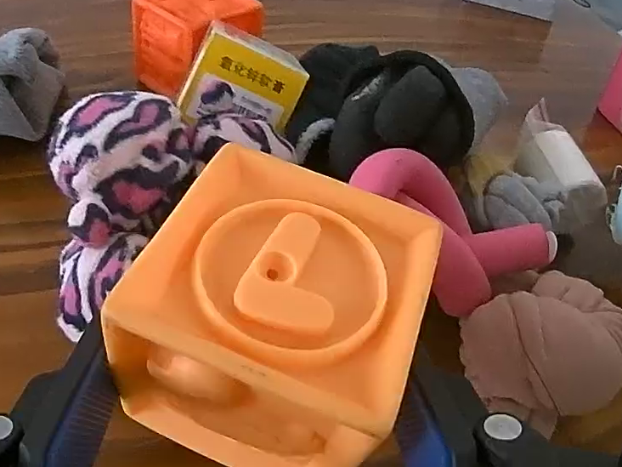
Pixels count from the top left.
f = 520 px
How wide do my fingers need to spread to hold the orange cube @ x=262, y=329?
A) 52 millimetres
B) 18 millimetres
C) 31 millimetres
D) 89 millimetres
A
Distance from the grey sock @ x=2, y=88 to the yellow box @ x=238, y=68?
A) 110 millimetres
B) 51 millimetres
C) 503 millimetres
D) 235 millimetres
A
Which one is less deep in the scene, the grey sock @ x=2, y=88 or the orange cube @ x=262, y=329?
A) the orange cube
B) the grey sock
A
